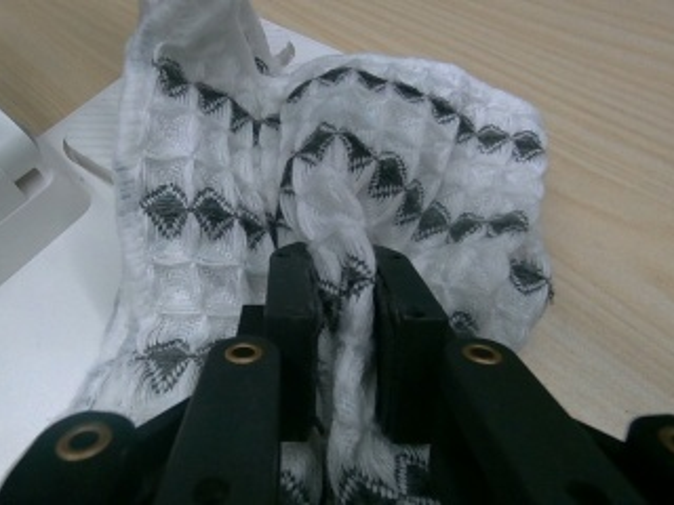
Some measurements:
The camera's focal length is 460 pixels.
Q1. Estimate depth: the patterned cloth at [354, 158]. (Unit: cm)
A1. 10.3 centimeters

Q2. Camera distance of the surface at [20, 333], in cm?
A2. 11.9 centimeters

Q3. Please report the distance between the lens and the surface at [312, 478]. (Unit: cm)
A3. 7.9 centimeters

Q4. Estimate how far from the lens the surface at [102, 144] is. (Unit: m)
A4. 0.147 meters

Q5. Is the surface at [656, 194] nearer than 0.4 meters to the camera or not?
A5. Yep

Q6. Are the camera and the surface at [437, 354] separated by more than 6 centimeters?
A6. Yep

